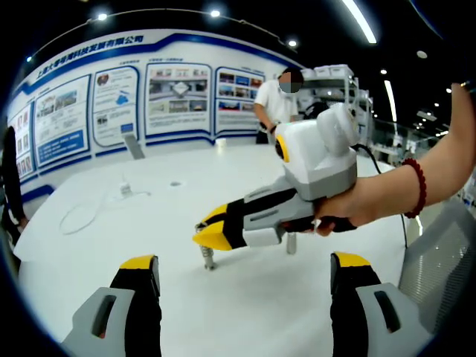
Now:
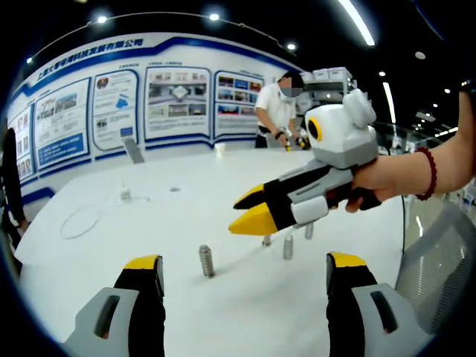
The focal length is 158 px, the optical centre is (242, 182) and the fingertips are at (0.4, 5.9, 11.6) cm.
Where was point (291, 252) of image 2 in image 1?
[295, 247]
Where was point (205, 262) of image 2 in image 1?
[206, 254]
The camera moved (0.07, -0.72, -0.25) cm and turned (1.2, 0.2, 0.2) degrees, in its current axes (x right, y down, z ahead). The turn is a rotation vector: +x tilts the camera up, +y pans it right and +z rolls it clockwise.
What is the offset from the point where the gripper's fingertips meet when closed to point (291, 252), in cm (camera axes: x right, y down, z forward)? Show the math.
Same point in image 1: (295, 247)
Lens distortion: small
With the camera's turn undone = (295, 247) rotated by (-1.2, -0.2, -0.2) degrees = (295, 251)
Parallax in x = 295 − 291 = 4 px, too small to triangulate
Estimated depth ≈ 23.9 cm
Right of the camera ≈ 8.4 cm
Down from the camera ≈ 11.9 cm
From the fingertips = (right, down, depth) − fingertips = (8.4, 11.9, 23.9) − (0.4, 5.9, 11.6) = (8.0, 6.0, 12.3) cm
If I closed now, would that point be between the fingertips? no
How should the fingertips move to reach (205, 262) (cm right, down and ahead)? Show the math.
Same point in image 1: (206, 254)
Lens distortion: too large to triangulate
Estimated depth ≈ 18.8 cm
Right of the camera ≈ -4.9 cm
Down from the camera ≈ 10.8 cm
From the fingertips = (right, down, depth) − fingertips = (-4.9, 10.8, 18.8) − (0.4, 5.9, 11.6) = (-5.3, 4.9, 7.2) cm
If I closed now, would that point be between the fingertips? no
